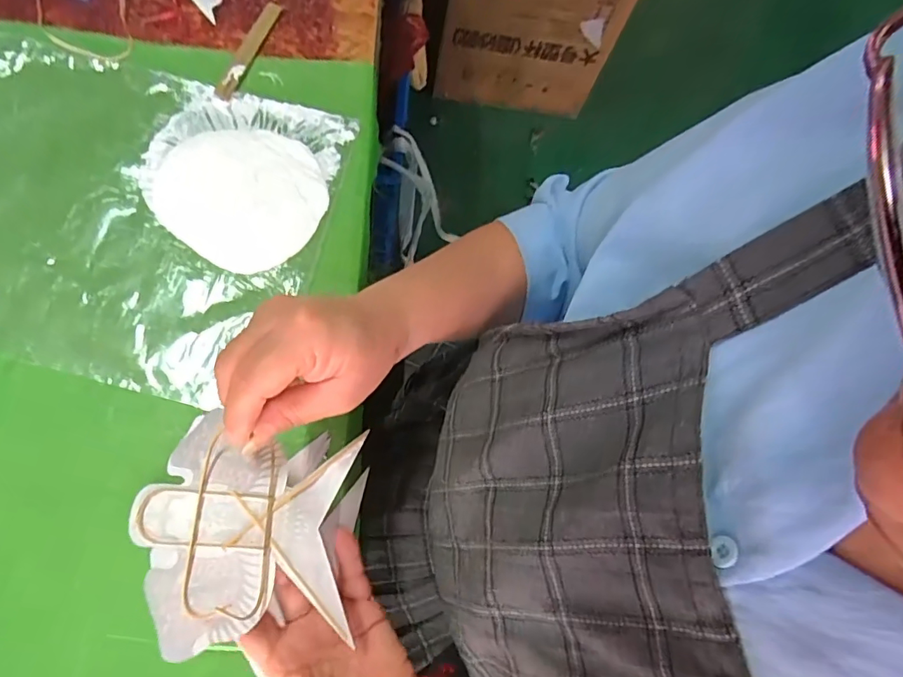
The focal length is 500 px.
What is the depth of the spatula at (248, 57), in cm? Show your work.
Edges: (276, 3), (219, 99)
Actual size: about 10.3 cm
Size in the image = sqrt((276 - 219)^2 + (99 - 3)^2) = 112 px
Distance = focal length * actual size / size in the image = 500 * 10.3 / 112 = 46.0 cm
